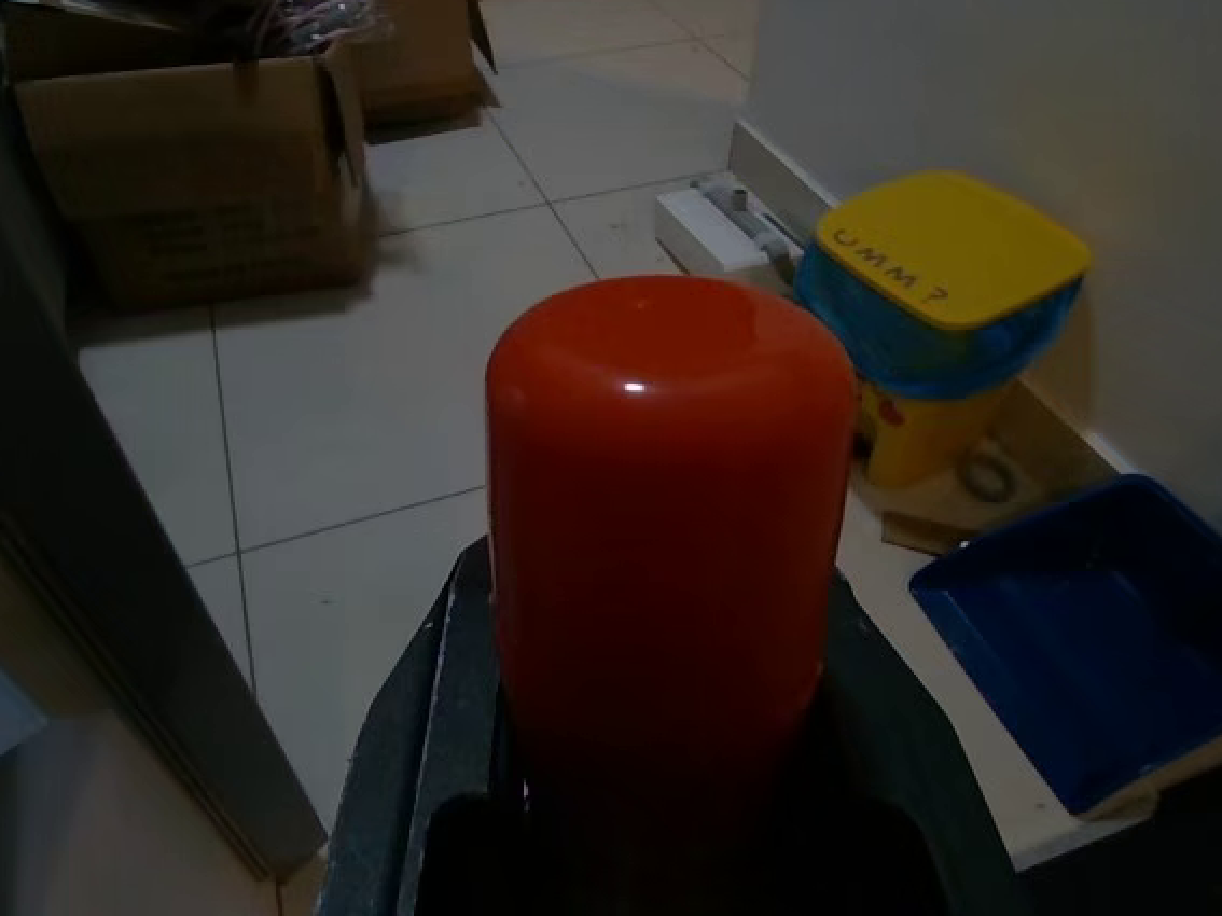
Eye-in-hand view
Input: Roughly how long would you say the red container is?
Output: about 0.041m
Input: Does the red container have a width larger than 0.01m?
Output: yes
